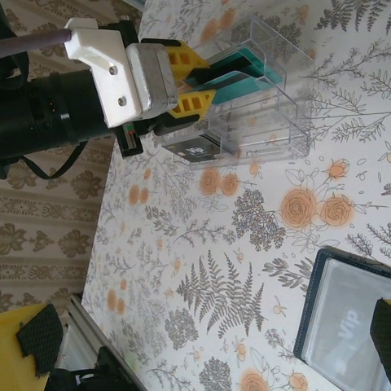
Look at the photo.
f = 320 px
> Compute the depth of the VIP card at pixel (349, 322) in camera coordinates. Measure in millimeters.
The camera is 248 millimeters from the VIP card at pixel (349, 322).
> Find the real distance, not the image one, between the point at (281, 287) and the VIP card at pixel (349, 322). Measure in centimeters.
Around 7.8 centimeters, point to point.
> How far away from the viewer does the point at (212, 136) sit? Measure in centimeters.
37.3 centimeters.
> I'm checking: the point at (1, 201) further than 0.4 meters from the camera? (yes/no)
yes
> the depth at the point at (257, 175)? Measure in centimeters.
Close to 36.4 centimeters.
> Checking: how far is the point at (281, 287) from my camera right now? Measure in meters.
Roughly 0.315 meters.
